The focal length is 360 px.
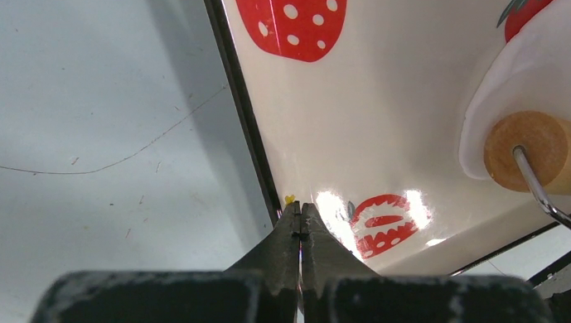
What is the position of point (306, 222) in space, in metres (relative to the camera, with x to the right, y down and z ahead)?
(0.007, 0.020, 0.117)

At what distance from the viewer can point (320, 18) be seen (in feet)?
0.449

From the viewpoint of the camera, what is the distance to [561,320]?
149 mm

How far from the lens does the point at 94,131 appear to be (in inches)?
5.22

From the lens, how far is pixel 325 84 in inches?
5.96

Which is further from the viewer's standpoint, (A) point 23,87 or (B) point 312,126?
(B) point 312,126

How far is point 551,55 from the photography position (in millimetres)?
182

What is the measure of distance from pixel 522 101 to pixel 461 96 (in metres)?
0.044

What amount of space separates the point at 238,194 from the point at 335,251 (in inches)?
3.29

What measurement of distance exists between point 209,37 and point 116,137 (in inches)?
2.00

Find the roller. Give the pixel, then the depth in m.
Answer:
(565,154), 0.158 m

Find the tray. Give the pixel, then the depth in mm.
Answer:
[242, 125], 144 mm

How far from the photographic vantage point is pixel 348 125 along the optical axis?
166mm

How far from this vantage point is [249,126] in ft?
0.471

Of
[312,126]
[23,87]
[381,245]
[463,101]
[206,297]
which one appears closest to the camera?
[206,297]

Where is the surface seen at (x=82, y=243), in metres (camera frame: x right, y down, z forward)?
(-0.085, 0.035, 0.154)

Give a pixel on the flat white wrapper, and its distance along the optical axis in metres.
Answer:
(549,59), 0.183 metres

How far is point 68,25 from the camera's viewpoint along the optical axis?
0.376 feet

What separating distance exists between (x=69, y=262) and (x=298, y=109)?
0.118 metres

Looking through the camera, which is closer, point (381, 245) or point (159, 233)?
point (159, 233)
